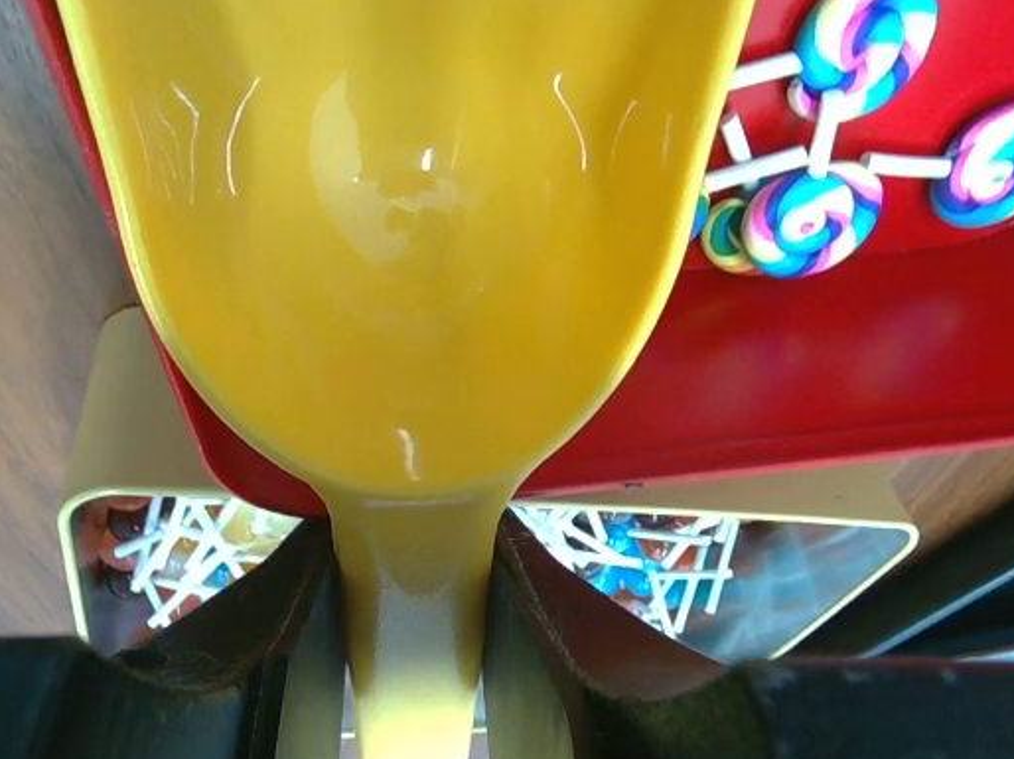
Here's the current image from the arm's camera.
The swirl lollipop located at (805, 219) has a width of 1.0 inches.
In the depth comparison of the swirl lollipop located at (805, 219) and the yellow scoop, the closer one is the yellow scoop.
